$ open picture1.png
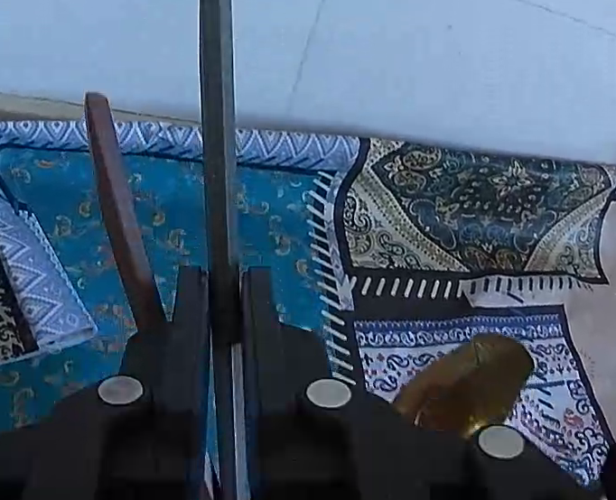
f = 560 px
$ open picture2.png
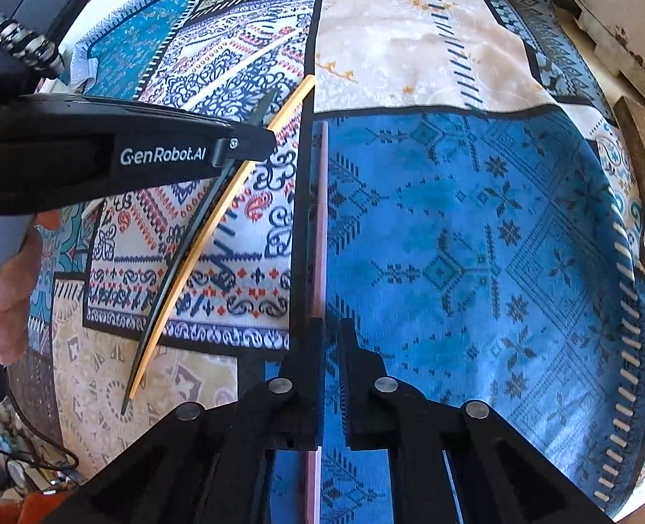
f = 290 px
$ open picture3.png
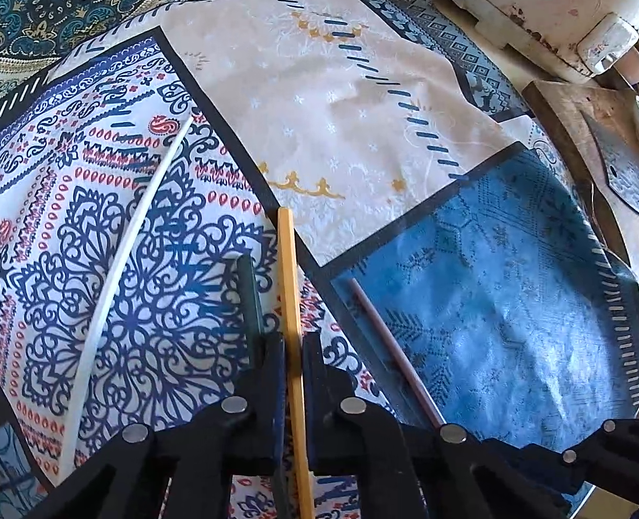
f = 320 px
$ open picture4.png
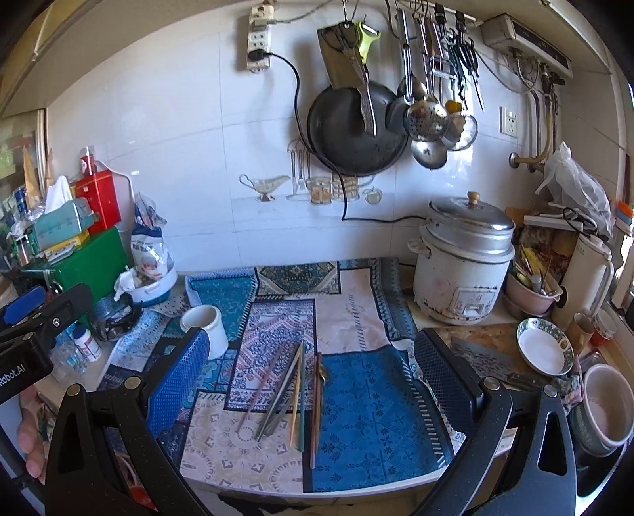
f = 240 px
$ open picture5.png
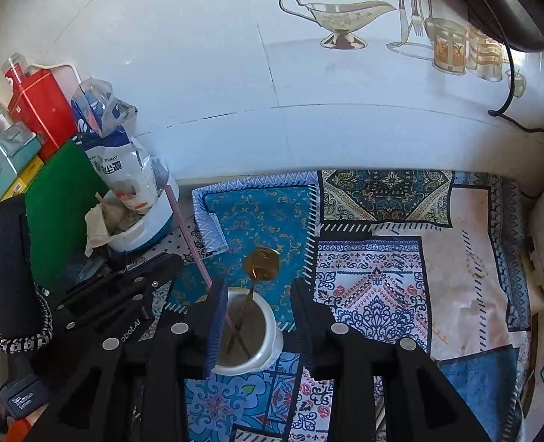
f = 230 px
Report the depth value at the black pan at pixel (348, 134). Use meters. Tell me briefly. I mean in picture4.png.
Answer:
Estimated at 0.472 metres.
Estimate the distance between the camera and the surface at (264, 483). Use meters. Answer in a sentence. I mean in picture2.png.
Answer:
The camera is 0.052 metres from the surface at (264, 483).
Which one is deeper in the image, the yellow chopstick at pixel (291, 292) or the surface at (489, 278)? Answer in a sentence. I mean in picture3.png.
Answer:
It's the surface at (489, 278).
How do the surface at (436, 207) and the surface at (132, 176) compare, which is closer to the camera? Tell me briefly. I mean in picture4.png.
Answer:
The surface at (436, 207), it seems.
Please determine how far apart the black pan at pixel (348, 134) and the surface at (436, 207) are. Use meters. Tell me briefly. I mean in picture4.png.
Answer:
About 0.257 metres, straight-line.
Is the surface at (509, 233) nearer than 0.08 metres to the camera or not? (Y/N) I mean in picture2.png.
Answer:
N.
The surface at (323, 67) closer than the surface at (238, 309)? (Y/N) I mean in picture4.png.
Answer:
Y.
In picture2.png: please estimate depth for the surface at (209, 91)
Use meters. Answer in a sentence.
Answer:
I'd say 0.183 metres.
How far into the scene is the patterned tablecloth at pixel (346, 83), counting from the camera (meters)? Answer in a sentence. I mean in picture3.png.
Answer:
I'd say 0.167 metres.
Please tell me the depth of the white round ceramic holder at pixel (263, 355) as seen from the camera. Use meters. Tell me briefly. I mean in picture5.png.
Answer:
Estimated at 0.183 metres.
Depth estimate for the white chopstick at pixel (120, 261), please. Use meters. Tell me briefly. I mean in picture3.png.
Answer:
Roughly 0.118 metres.
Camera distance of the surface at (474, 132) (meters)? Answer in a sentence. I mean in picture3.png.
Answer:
I'd say 0.174 metres.
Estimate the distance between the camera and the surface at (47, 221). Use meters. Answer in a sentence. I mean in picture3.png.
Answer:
The depth is 0.115 metres.
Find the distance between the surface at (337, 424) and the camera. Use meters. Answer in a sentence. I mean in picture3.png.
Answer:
It's about 0.071 metres away.
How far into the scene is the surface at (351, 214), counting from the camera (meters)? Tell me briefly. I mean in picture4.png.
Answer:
About 0.640 metres.
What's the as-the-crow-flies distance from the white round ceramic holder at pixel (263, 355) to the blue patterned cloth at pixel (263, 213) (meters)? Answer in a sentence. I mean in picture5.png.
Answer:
I'd say 0.262 metres.
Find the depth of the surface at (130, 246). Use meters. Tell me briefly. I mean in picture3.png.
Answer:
Roughly 0.121 metres.
